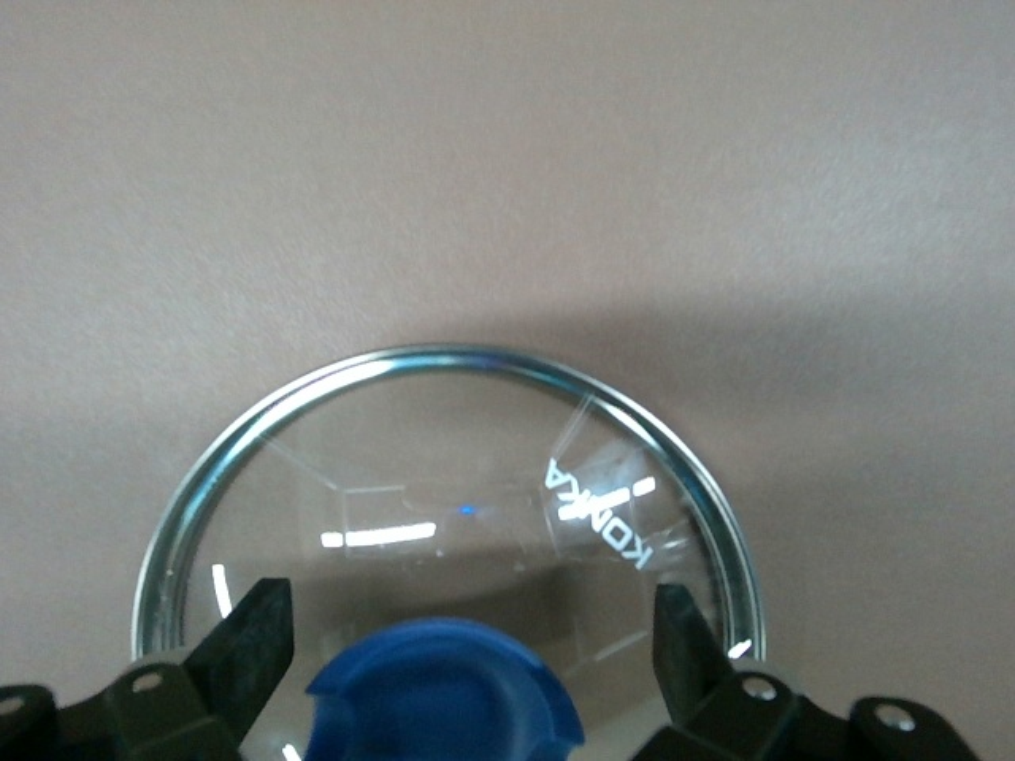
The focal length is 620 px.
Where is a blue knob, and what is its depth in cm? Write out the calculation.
Position in the image: (446, 698)
Endpoints: (308, 689), (562, 689)
Apparent size = 562 − 308 = 254 px
True size ≈ 5.6 cm
Distance from the camera = focal length × true size ÷ apparent size = 620 × 5.6 ÷ 254 = 13.7 cm
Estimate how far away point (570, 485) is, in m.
0.173
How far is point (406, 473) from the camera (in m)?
0.172
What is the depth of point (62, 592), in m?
0.171
